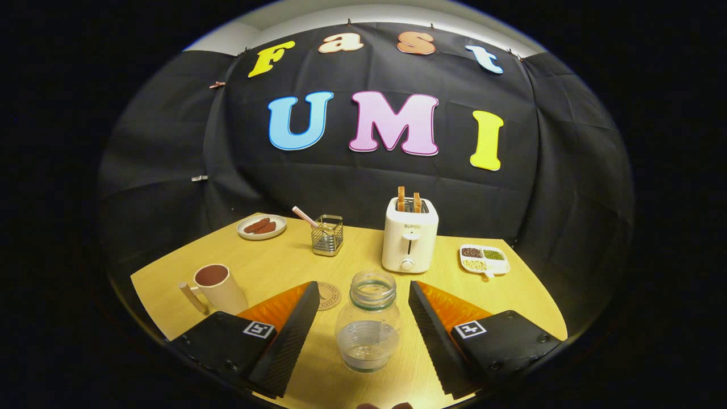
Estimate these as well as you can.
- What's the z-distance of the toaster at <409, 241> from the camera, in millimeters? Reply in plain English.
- The toaster at <409, 241> lies at roughly 394 millimeters from the camera.
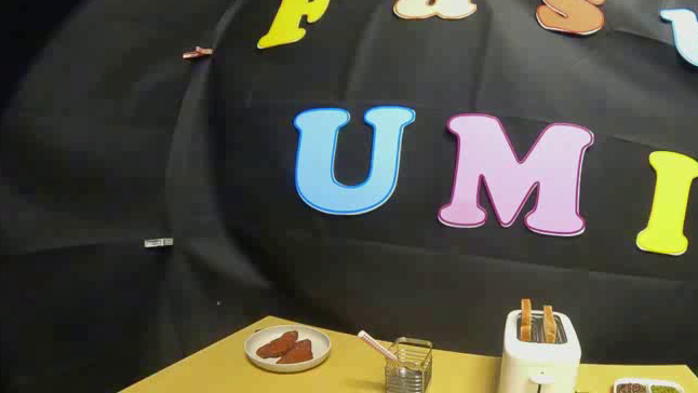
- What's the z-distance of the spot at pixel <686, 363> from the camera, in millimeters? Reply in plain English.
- The spot at pixel <686, 363> lies at roughly 511 millimeters from the camera.
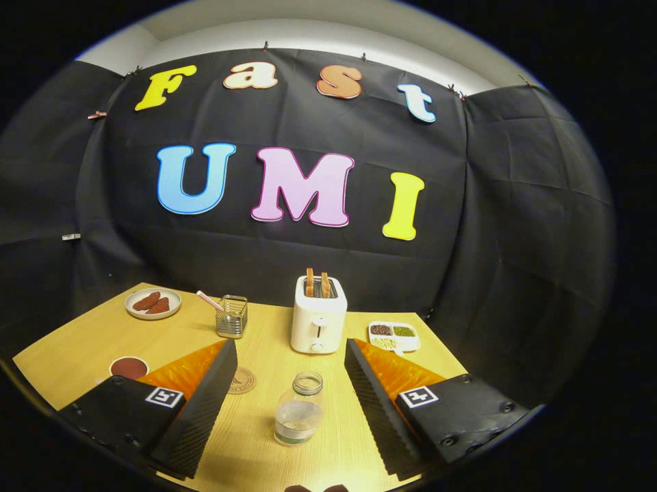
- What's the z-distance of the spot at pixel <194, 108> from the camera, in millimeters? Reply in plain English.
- The spot at pixel <194, 108> lies at roughly 610 millimeters from the camera.
